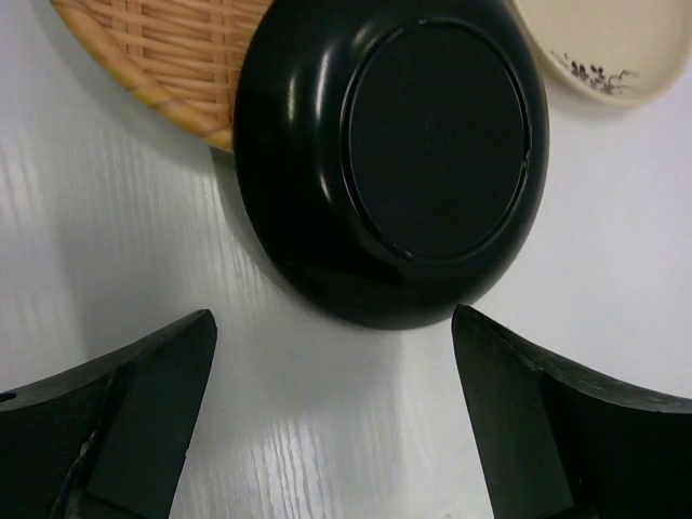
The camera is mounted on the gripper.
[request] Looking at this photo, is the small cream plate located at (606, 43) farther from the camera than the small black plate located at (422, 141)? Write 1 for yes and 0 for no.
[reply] 1
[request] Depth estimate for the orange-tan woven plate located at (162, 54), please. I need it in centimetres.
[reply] 14.3cm
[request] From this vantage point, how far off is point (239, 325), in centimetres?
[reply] 16.1cm
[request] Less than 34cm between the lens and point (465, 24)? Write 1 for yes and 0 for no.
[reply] 1
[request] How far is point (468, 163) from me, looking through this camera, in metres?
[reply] 0.152m
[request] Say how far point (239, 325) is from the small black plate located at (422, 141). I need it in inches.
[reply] 3.7in
